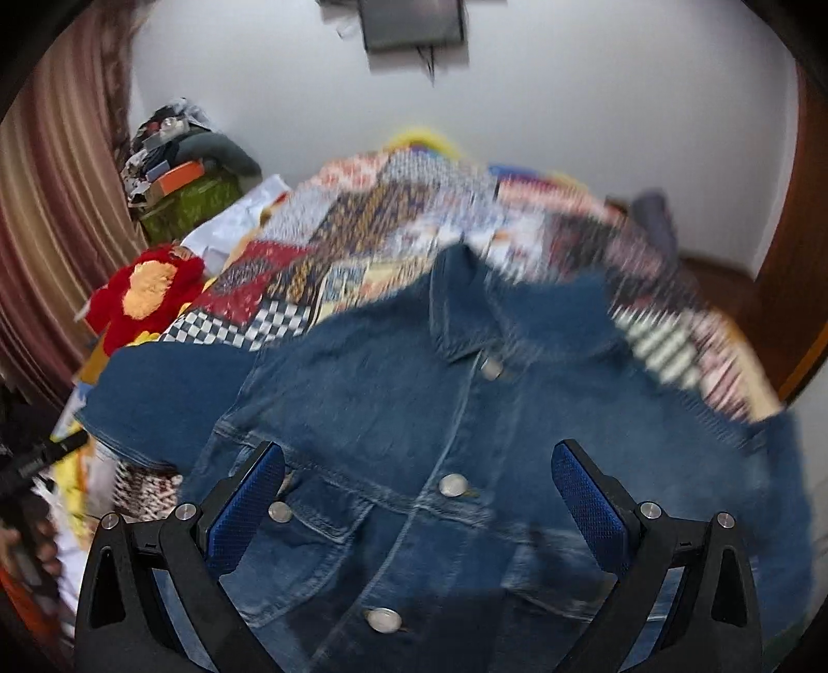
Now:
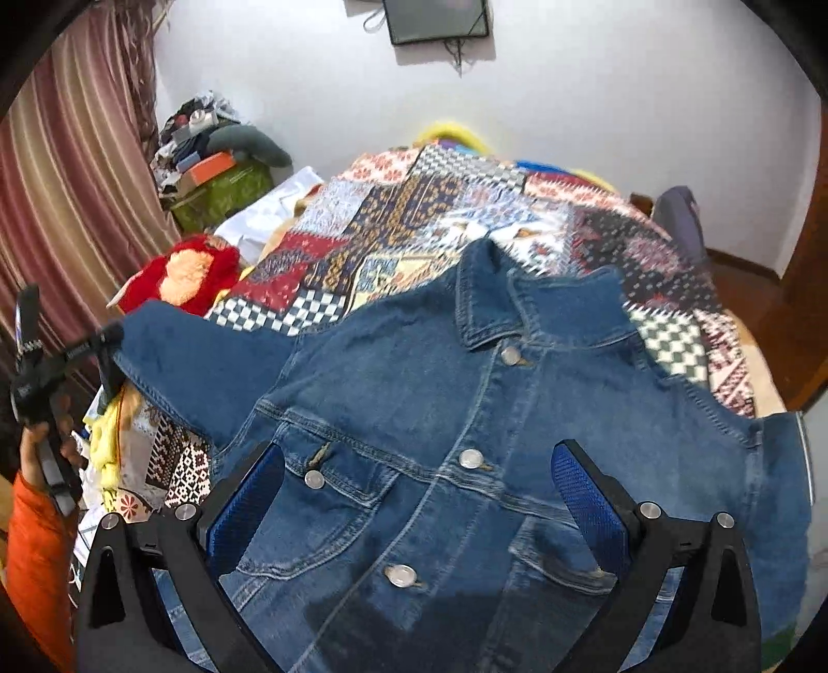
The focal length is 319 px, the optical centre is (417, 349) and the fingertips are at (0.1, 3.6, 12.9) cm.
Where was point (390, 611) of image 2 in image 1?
[374, 660]
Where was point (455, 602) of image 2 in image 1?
[446, 647]
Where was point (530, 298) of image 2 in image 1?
[510, 305]
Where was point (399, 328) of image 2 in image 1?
[367, 341]
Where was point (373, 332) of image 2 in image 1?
[340, 346]
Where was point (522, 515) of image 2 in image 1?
[514, 544]
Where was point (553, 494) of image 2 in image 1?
[547, 518]
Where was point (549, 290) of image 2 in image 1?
[529, 296]
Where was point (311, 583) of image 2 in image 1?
[283, 630]
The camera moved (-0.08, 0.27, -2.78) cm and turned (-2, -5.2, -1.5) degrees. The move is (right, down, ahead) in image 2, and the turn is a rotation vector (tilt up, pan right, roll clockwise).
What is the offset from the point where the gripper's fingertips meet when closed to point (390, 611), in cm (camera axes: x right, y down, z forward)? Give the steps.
Same point in image 1: (374, 660)
Lens distortion: too large to triangulate
Depth ≈ 13.6 cm
Right of the camera ≈ -1.6 cm
Down from the camera ≈ 15.0 cm
From the fingertips = (right, down, depth) − fingertips = (-1.6, 15.0, 13.6) − (0.1, 3.6, 12.9) = (-1.7, 11.4, 0.7) cm
Would the fingertips close on that exact spot? no
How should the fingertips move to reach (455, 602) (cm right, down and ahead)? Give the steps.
Same point in image 1: (446, 647)
Lens distortion: too large to triangulate
Depth ≈ 14.2 cm
Right of the camera ≈ 2.2 cm
Down from the camera ≈ 14.9 cm
From the fingertips = (right, down, depth) − fingertips = (2.2, 14.9, 14.2) − (0.1, 3.6, 12.9) = (2.1, 11.3, 1.3) cm
Would the fingertips close on that exact spot? no
